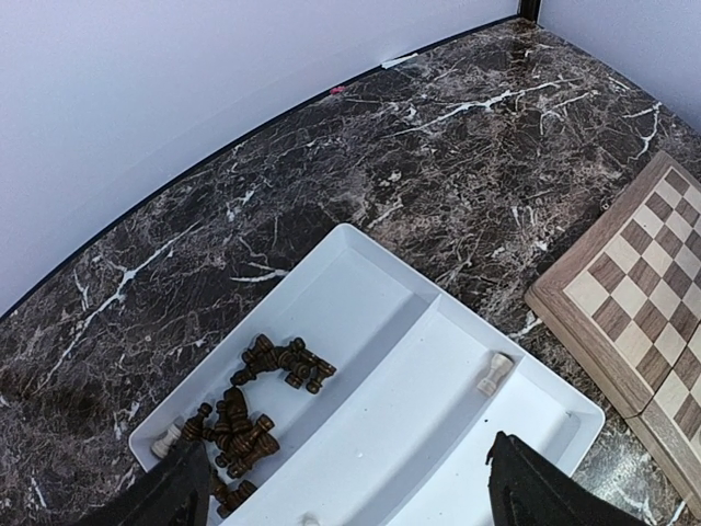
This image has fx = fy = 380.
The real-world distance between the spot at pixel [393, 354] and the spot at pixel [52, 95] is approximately 42 cm.
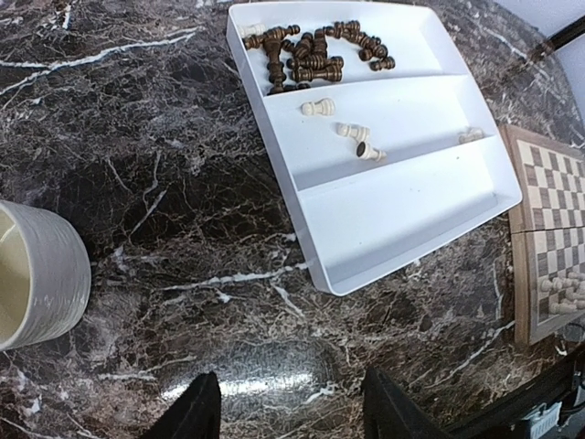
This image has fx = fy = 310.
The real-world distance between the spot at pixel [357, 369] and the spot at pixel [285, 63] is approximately 29 cm.
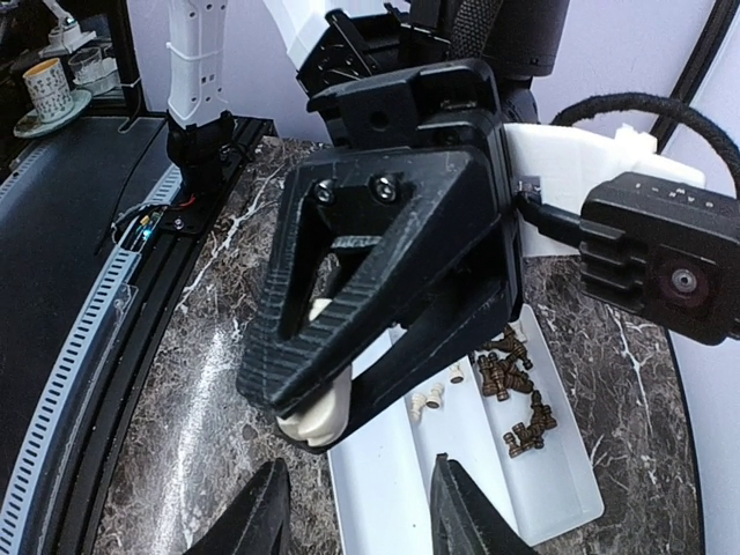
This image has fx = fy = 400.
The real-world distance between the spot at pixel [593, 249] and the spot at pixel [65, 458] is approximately 47 cm.
